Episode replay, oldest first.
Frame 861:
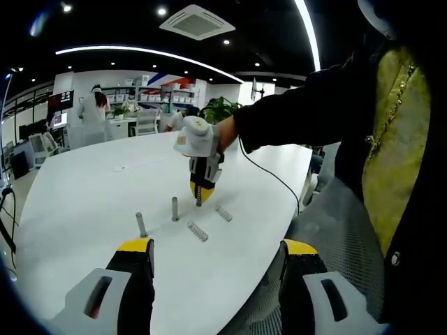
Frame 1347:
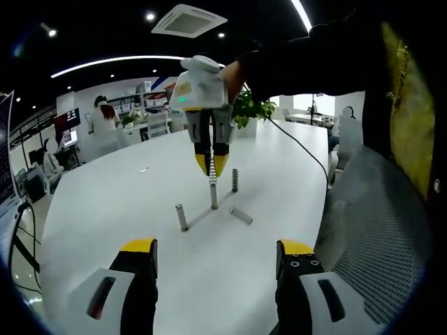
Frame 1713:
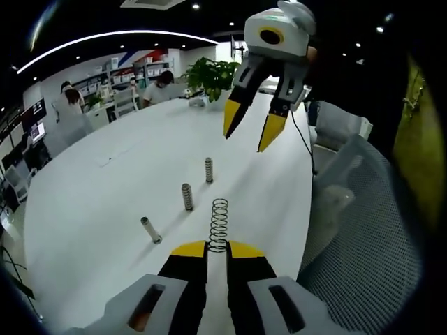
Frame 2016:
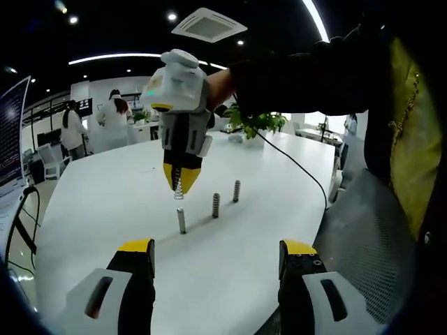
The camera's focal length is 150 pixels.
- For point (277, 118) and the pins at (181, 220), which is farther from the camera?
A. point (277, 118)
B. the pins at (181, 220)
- A.
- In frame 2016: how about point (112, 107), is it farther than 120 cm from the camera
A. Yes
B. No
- A.
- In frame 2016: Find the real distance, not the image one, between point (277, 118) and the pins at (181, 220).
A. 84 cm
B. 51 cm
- A.
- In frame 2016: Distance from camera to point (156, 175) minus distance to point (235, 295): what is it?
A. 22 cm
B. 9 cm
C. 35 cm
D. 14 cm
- C.
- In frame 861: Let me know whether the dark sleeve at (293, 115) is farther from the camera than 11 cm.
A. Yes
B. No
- A.
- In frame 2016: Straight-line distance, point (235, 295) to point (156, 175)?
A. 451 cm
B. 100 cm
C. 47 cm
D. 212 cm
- C.
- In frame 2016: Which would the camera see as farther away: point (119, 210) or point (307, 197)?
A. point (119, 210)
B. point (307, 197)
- B.
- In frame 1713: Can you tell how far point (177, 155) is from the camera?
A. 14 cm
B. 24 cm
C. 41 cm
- C.
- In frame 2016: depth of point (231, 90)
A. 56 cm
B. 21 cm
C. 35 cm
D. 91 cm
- B.
